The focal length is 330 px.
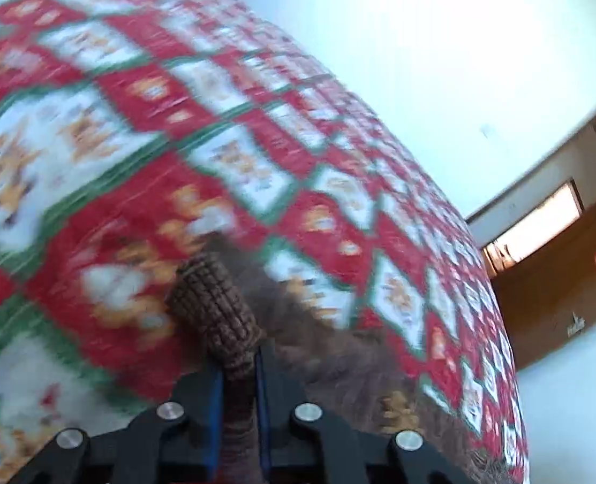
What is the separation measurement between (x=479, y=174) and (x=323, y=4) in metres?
1.466

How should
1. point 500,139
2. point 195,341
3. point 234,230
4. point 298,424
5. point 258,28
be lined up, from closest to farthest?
point 298,424
point 195,341
point 234,230
point 258,28
point 500,139

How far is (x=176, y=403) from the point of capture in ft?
0.234

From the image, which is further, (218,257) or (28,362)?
(218,257)

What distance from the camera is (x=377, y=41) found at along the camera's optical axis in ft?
5.533

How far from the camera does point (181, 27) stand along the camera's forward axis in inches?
14.95

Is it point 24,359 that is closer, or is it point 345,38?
point 24,359

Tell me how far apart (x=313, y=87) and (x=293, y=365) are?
63.9 centimetres

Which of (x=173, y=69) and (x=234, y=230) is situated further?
(x=173, y=69)

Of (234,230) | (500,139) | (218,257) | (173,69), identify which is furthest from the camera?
(500,139)

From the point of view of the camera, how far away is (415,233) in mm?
477

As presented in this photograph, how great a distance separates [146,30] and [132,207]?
0.944 feet

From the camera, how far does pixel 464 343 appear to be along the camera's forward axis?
40.6 cm

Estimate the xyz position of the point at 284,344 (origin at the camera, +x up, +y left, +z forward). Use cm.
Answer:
(-5.3, 0.6, 16.6)

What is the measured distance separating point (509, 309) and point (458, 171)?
118.4 cm

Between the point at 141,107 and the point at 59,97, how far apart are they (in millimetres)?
65

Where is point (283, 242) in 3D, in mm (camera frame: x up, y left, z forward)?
(0, 10, 237)

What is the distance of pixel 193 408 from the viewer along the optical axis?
0.070m

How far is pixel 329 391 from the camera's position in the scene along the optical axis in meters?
0.165

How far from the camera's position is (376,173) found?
54.0cm

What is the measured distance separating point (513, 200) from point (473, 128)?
2279 millimetres

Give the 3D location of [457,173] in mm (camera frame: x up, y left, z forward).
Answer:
(475, -1098, 2016)

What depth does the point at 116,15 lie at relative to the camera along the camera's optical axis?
0.905 feet
